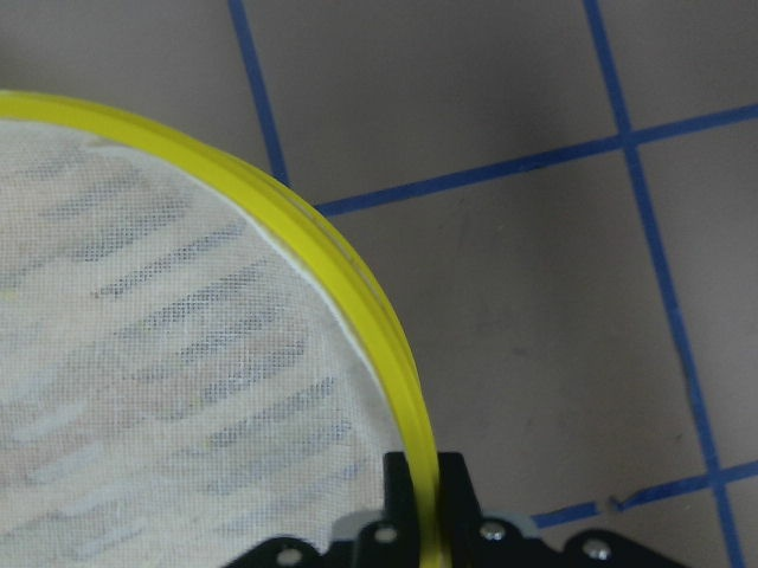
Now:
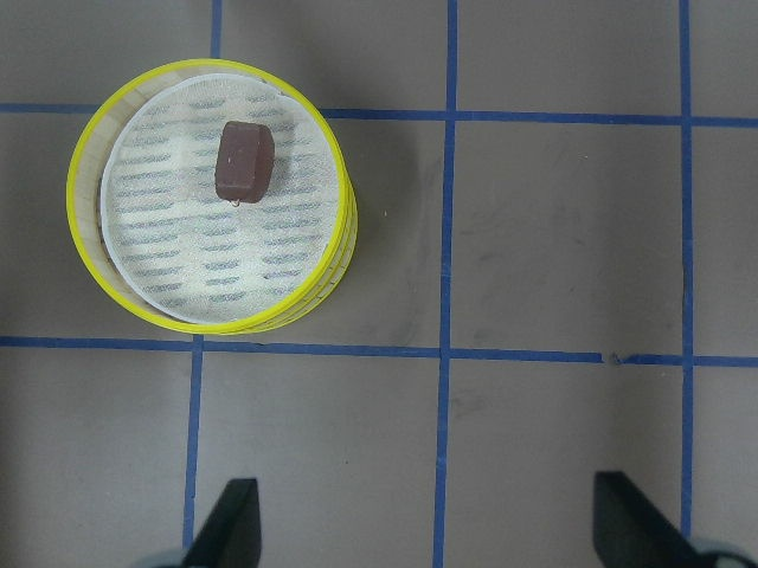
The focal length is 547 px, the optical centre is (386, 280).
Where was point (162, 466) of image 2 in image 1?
out of view
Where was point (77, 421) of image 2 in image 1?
out of view
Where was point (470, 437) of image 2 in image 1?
out of view
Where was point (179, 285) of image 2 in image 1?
out of view
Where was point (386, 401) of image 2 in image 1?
out of view
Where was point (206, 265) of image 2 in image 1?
out of view
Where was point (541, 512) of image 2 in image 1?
out of view
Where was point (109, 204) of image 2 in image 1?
out of view
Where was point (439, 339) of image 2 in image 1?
hidden
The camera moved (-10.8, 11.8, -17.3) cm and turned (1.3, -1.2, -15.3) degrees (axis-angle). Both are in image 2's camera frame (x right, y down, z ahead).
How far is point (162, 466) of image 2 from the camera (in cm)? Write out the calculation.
Same point in image 1: out of view, so can't triangulate
Depth ≈ 53.6 cm
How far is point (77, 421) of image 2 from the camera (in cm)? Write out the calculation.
Same point in image 1: out of view, so can't triangulate
Depth ≈ 54.0 cm
